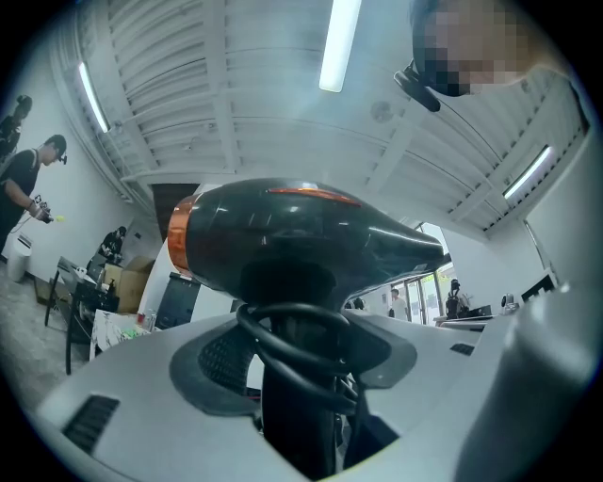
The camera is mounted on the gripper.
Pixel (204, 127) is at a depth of 1.29 metres.
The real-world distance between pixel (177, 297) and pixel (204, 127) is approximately 1.99 metres.
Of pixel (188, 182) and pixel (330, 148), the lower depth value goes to pixel (330, 148).
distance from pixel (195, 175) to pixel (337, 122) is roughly 1.99 metres
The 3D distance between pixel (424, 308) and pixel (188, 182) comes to 7.41 metres.
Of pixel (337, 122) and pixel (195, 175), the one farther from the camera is pixel (195, 175).
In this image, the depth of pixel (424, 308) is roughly 3.89 metres.
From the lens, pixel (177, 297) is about 1.08 metres away.
